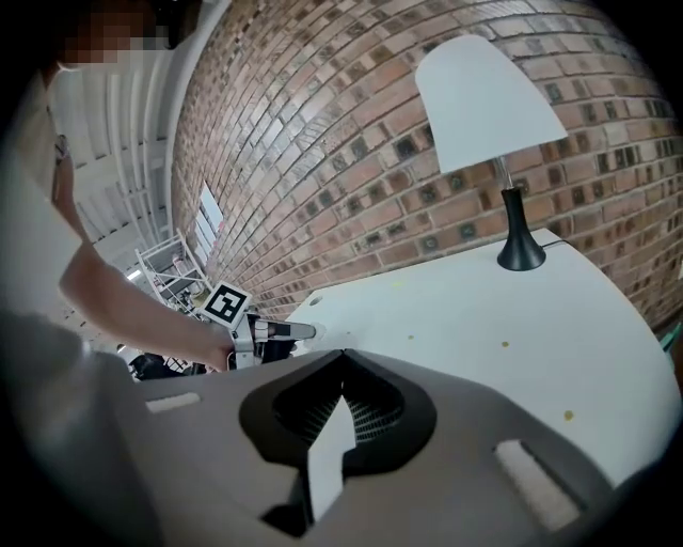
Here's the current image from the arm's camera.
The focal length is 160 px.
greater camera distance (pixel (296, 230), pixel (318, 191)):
pixel (296, 230)
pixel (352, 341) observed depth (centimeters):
30.1
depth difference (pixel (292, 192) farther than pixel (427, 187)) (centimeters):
18.4
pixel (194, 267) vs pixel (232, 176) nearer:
pixel (232, 176)
